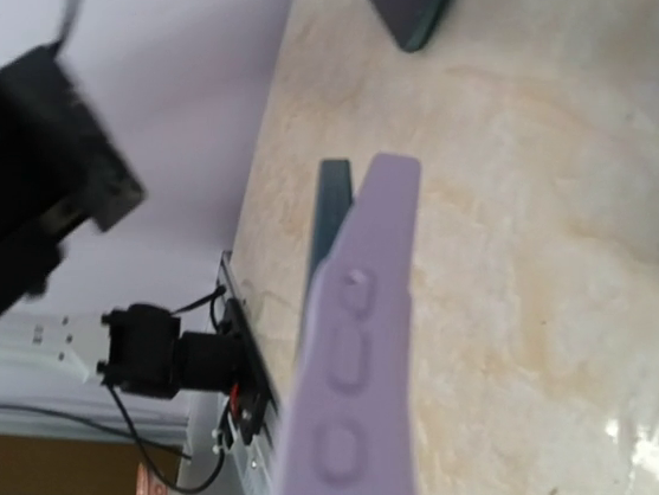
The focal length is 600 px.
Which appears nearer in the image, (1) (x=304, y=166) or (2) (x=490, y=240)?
(2) (x=490, y=240)

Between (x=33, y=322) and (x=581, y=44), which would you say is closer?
(x=581, y=44)

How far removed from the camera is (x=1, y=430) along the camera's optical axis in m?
0.793

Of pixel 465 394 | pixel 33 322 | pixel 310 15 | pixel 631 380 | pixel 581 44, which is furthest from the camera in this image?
pixel 310 15

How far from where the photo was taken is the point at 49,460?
1568 mm

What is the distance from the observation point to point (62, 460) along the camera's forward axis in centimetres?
158.2

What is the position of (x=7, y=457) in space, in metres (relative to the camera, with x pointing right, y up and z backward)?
(-0.904, -0.586, -1.522)

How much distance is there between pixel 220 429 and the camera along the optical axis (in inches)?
26.66

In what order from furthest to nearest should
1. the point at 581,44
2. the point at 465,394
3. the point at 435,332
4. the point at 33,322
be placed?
1. the point at 33,322
2. the point at 435,332
3. the point at 465,394
4. the point at 581,44

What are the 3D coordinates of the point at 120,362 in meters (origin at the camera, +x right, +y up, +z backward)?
(-0.196, -0.108, -0.543)

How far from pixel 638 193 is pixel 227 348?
483 millimetres

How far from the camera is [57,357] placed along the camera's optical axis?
516 millimetres

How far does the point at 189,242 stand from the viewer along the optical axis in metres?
0.804

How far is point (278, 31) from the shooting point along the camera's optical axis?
2.383 ft

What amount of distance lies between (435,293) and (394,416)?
0.244 meters

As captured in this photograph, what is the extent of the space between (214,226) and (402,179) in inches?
27.98

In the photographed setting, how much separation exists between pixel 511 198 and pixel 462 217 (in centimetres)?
4.0

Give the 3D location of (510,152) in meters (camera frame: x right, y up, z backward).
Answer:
(0.083, 0.044, -0.269)

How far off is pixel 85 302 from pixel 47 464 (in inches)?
41.22

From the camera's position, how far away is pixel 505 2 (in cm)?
28.6

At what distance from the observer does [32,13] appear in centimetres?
63.4

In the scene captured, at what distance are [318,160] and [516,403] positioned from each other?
318 mm

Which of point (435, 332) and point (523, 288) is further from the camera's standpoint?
point (435, 332)
